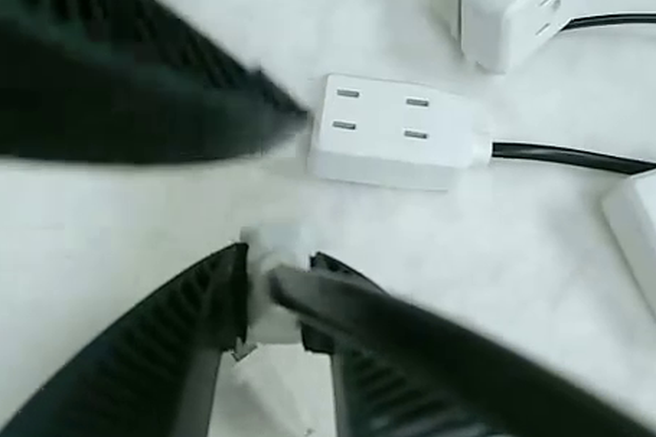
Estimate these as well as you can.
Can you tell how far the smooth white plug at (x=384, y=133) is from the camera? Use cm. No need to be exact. 21 centimeters
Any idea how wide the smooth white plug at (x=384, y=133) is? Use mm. 34 millimeters
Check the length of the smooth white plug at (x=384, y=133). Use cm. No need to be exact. 6 centimeters
